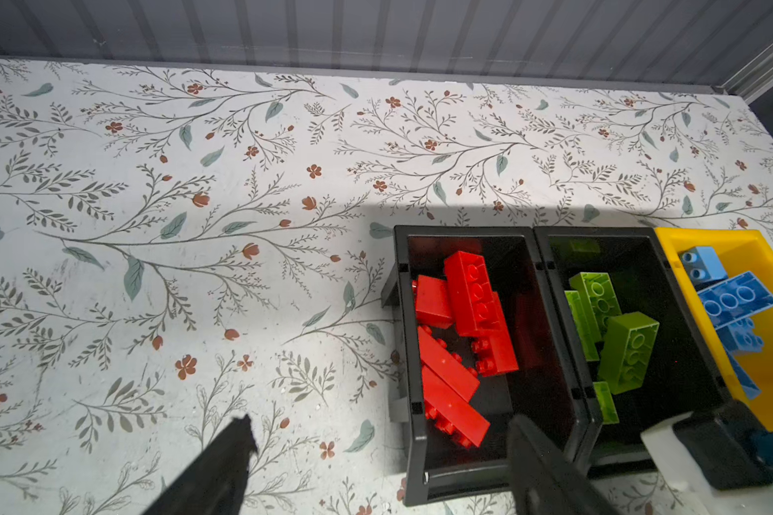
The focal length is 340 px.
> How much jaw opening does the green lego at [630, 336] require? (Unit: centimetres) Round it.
Somewhere near 4 cm.
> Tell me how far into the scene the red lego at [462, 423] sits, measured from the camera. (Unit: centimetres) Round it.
Its depth is about 25 cm.
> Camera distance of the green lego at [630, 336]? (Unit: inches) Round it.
The depth is 11 in.
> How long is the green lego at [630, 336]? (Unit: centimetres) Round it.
Looks like 7 cm.
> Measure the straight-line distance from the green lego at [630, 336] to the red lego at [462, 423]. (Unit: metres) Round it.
Somewhere around 0.16 m.
